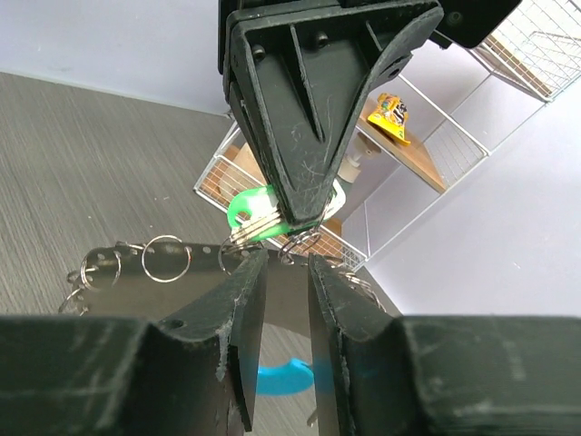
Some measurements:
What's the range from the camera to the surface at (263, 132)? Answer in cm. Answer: It's about 14.3 cm away.
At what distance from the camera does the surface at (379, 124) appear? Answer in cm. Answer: The camera is 46.6 cm from the surface at (379, 124).
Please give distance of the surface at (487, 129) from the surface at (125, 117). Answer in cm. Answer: Around 61.6 cm.
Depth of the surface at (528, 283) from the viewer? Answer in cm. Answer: 59.3 cm from the camera.
